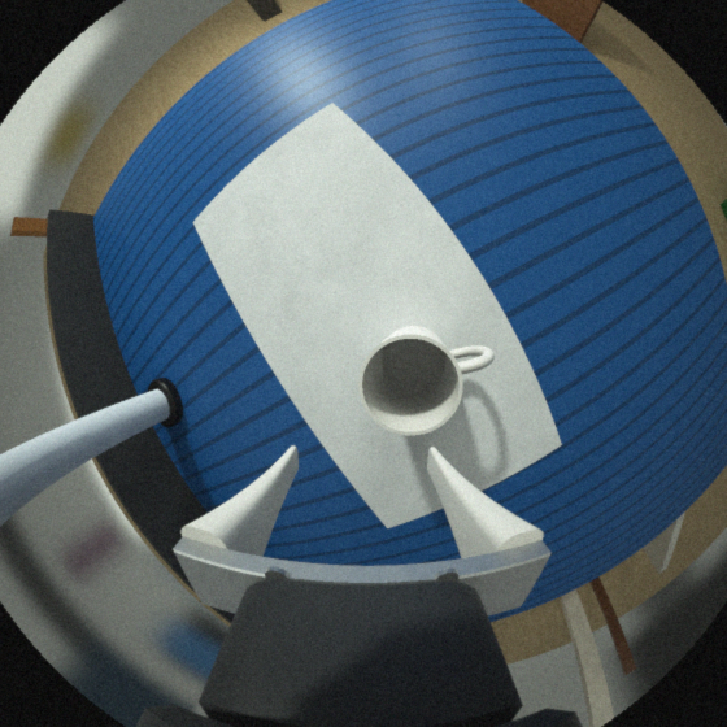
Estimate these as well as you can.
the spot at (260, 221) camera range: 0.303 metres
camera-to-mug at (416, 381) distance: 0.298 metres
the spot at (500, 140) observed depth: 0.222 metres
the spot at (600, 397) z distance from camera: 0.255 metres
